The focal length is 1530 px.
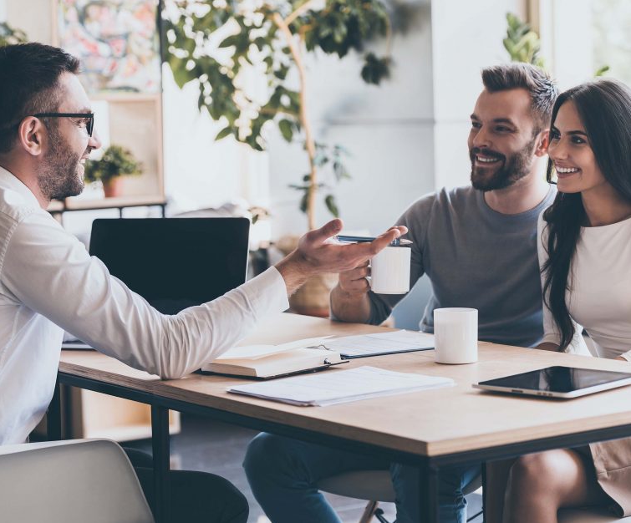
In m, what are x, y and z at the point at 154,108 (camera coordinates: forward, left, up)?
(6.49, 0.68, 0.65)

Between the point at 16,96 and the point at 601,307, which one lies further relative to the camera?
the point at 601,307

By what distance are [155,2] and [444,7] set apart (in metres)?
1.28

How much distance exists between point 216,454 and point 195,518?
3273 millimetres

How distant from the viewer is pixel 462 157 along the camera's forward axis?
6900 millimetres

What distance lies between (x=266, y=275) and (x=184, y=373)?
0.82 ft

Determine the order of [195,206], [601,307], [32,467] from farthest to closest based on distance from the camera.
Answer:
1. [195,206]
2. [601,307]
3. [32,467]

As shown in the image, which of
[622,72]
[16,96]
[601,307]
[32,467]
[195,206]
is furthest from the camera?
[195,206]

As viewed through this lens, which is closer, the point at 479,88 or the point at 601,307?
the point at 601,307

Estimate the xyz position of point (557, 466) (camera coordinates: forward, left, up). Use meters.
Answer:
(2.73, -0.43, -0.37)

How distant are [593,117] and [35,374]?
1.56 m

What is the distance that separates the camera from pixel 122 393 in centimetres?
294

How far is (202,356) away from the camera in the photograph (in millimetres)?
2790

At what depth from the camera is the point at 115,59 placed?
6320mm

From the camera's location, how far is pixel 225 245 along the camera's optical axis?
360 centimetres

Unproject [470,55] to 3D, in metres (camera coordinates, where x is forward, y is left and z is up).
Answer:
(6.77, -0.69, 0.91)

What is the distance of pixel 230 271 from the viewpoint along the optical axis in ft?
11.8

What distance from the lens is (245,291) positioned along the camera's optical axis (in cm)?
287

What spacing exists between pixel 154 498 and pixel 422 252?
162cm

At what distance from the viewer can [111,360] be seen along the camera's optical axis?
3.25 m

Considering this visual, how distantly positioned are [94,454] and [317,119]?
214 inches

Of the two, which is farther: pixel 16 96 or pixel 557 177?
pixel 557 177

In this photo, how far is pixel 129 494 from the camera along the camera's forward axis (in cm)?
262
